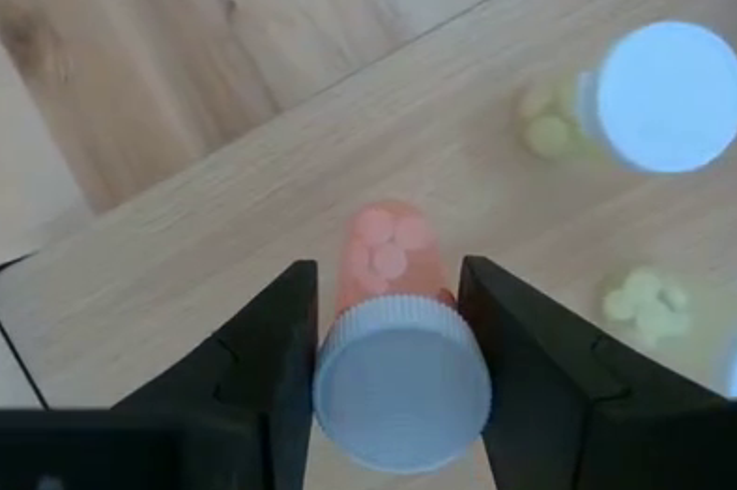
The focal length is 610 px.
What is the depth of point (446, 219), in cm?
16.8
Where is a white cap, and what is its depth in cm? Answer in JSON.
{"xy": [401, 386], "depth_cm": 8.5}
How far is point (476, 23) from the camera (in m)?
0.165
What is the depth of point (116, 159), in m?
0.215
